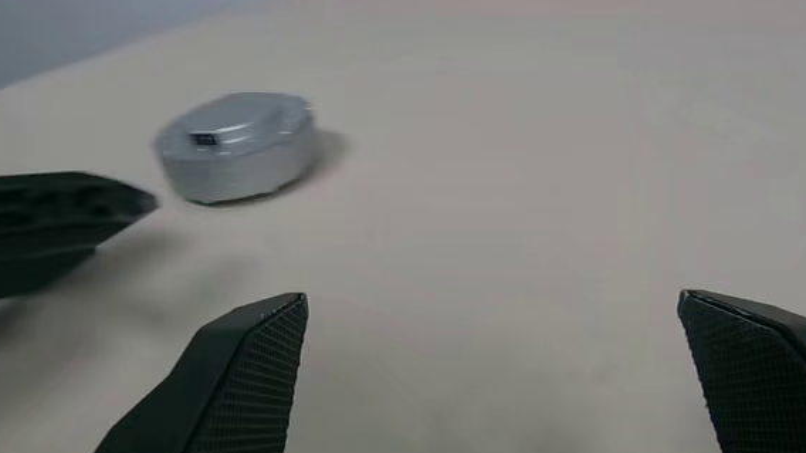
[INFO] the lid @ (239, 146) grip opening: 3 inches
